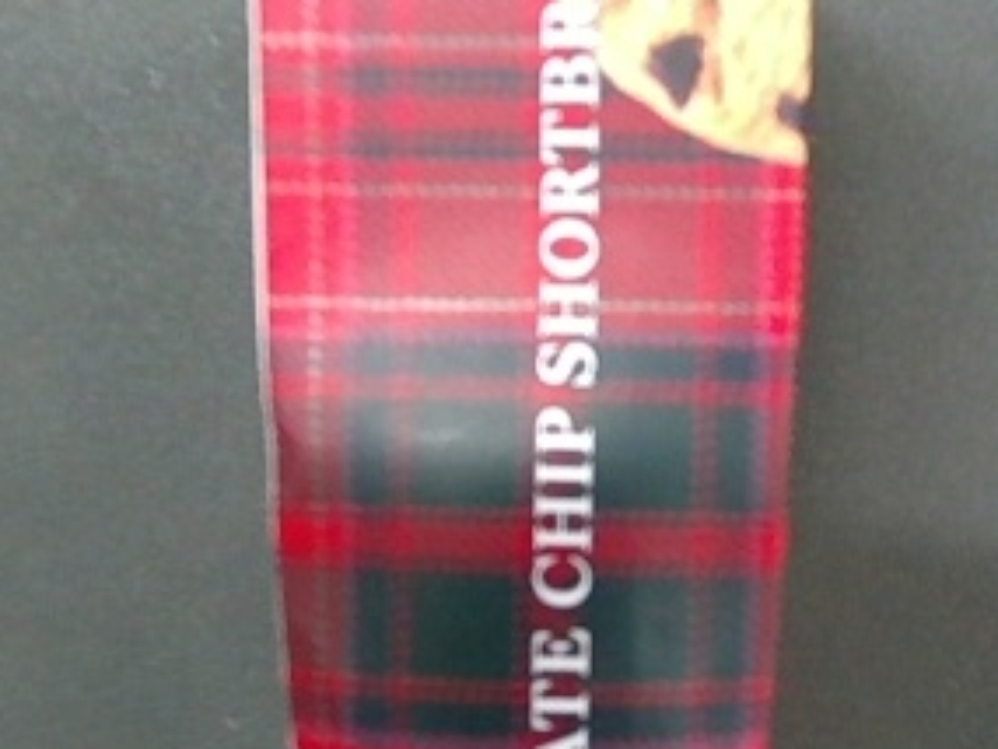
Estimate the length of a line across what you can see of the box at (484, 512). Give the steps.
Real size ≈ 3.5 cm
Endpoints: (274, 512), (786, 512)
Apparent size = 786 − 274 = 512 px
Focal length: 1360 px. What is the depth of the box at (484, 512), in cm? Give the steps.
Depth = focal length × real size ÷ apparent size = 1360 × 3.5 ÷ 512 = 9.3 cm
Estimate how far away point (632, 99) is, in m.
0.087
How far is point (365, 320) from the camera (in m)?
0.090
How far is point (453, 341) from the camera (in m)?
0.090
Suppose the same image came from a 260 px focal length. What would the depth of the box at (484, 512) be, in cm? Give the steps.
Depth = focal length × real size ÷ apparent size = 260 × 3.5 ÷ 512 = 1.8 cm
